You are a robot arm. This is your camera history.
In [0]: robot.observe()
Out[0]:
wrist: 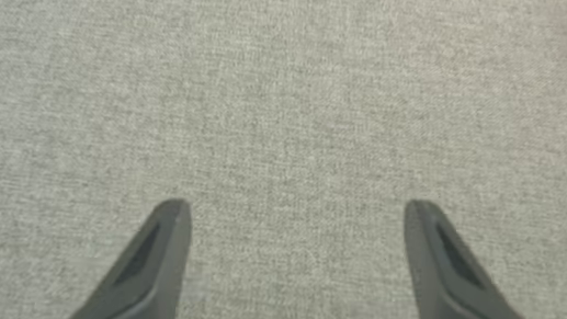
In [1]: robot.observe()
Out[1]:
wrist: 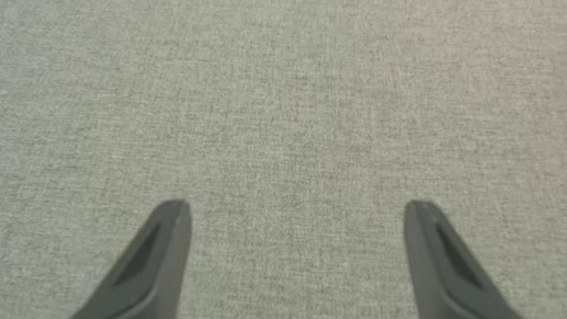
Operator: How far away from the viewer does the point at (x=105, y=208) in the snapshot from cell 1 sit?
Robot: Looks like 18.0 cm.
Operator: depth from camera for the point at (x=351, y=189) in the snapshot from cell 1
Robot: The point at (x=351, y=189) in the snapshot from cell 1 sits about 18.6 cm away.
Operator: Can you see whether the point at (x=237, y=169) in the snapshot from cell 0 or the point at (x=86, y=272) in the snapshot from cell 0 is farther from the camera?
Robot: That would be the point at (x=237, y=169) in the snapshot from cell 0.
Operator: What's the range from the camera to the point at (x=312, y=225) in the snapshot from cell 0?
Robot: Looks like 14.6 cm.
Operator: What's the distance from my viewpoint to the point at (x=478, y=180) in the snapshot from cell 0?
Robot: Estimated at 16.0 cm.
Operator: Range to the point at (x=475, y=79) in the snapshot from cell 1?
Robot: Somewhere near 22.5 cm.
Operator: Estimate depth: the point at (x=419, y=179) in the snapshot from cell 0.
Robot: About 15.8 cm.
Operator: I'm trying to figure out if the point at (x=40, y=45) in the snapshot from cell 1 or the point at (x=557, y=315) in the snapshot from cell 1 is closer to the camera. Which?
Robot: The nearer one is the point at (x=557, y=315) in the snapshot from cell 1.
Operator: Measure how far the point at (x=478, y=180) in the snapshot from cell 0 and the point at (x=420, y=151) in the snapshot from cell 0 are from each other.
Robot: Best guess: 1.9 cm.
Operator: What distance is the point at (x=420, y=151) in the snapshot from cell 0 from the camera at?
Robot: It's roughly 16.3 cm from the lens.
